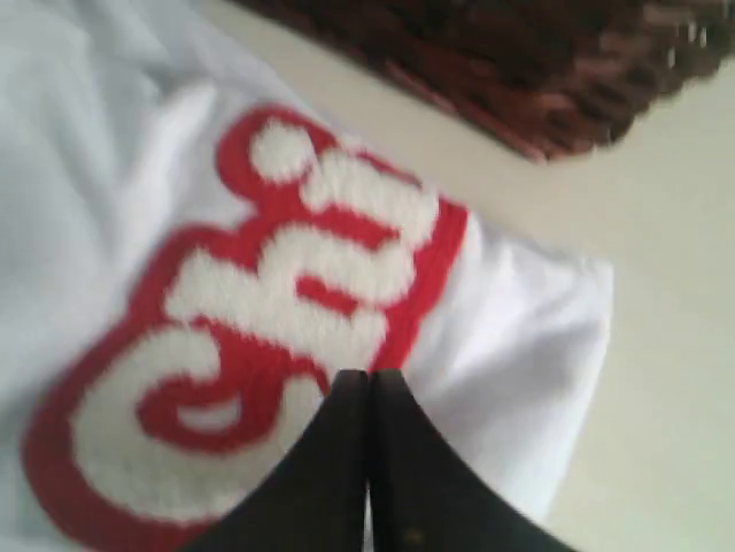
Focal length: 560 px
**Question:** Could you work out the distance between pixel (x=286, y=485) and pixel (x=137, y=383), in mm?
**Answer:** About 102mm

**Question:** More than 580mm between the camera and pixel (x=334, y=105)? True or false?
**Answer:** False

**Question:** Of pixel (x=634, y=401) and pixel (x=489, y=421), which lies nearer to the camera?
**Answer:** Pixel (x=489, y=421)

